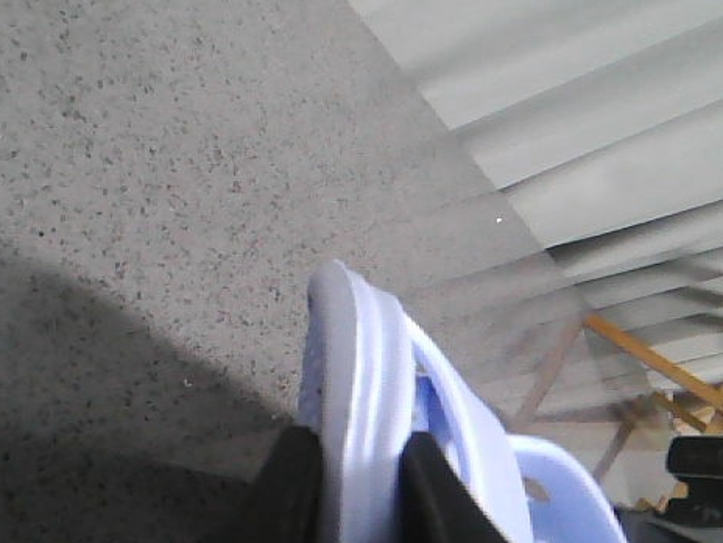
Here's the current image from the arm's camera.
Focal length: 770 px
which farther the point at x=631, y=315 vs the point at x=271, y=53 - the point at x=631, y=315
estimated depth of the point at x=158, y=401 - 0.252 m
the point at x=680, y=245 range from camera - 0.984 m
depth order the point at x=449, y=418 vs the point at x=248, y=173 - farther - the point at x=248, y=173
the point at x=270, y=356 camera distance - 0.319 m
